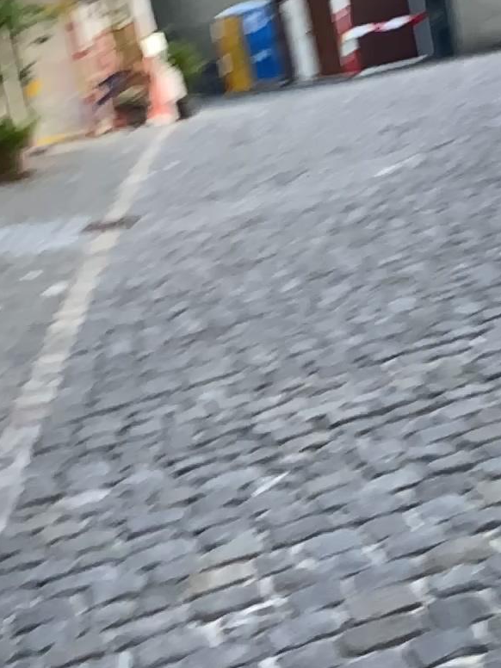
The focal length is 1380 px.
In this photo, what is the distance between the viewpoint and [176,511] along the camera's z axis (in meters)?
3.53

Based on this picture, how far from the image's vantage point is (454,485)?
10.6 feet

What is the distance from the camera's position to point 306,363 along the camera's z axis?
4552mm

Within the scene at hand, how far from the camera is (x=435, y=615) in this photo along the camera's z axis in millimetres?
2666

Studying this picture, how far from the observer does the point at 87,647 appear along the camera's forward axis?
2.92 meters
